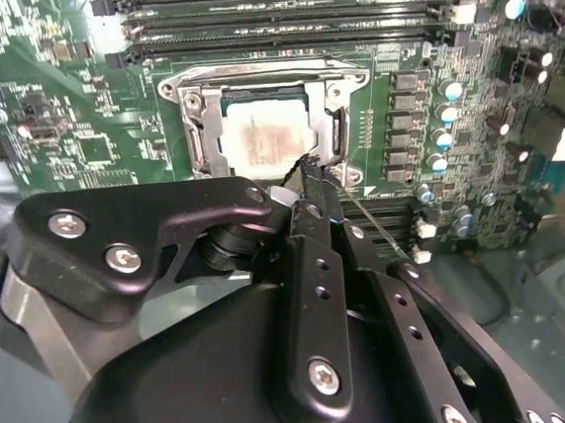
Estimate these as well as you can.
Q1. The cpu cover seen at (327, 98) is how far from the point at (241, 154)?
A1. 51 mm

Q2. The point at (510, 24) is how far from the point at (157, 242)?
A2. 188 mm

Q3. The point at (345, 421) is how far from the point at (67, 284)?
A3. 51 mm

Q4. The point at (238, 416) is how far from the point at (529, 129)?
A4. 211 mm

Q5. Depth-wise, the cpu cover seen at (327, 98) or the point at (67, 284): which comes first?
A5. the point at (67, 284)

